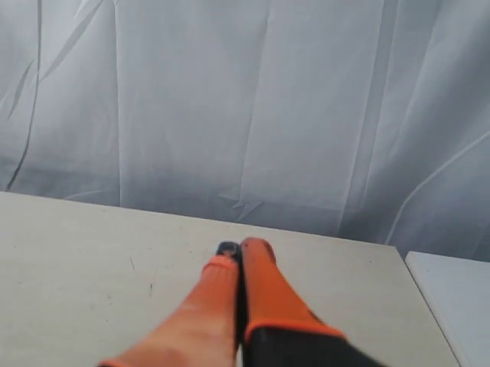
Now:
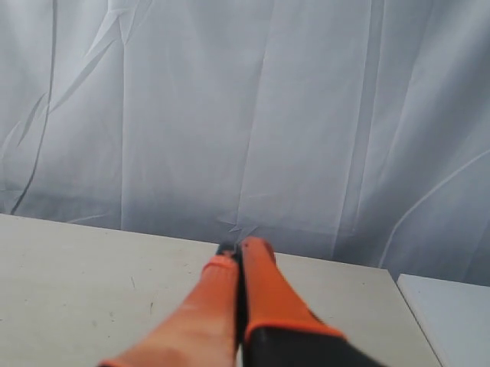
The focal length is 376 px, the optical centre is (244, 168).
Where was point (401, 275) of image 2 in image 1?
[410, 253]
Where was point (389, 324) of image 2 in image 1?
[397, 304]
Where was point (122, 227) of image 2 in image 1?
[120, 202]
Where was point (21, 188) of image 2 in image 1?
[15, 163]
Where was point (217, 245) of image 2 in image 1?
[219, 222]
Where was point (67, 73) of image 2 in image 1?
[56, 39]
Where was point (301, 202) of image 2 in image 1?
[306, 178]
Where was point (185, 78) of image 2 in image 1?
[183, 44]
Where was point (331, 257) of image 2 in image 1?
[336, 233]
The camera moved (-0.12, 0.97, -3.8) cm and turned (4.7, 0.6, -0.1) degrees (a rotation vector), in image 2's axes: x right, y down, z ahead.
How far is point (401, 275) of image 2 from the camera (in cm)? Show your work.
Same point in image 1: (410, 253)
Lens distortion: small
Corrected for the turn = (410, 253) rotated by (-4.7, -0.6, 0.1) degrees = (409, 286)
Disparity in y = 286 - 275 = 11 px
Pixels from centre = 286 - 168 = 118 px
Depth = (focal length * move down - pixels from centre * move ahead) / disparity = (376 * 0.97 - 118 * (-3.8)) / 11 = (364.72 - (-448.4)) / 11 = 813.12 / 11 = 73.9 cm
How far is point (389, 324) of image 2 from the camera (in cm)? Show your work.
Same point in image 1: (397, 304)
Lens distortion: small
Corrected for the turn = (397, 304) rotated by (-4.7, -0.6, 0.1) degrees = (397, 340)
Disparity in y = 340 - 324 = 16 px
Pixels from centre = 340 - 168 = 172 px
Depth = (focal length * move down - pixels from centre * move ahead) / disparity = (376 * 0.97 - 172 * (-3.8)) / 16 = (364.72 - (-653.6)) / 16 = 1018.32 / 16 = 63.6 cm
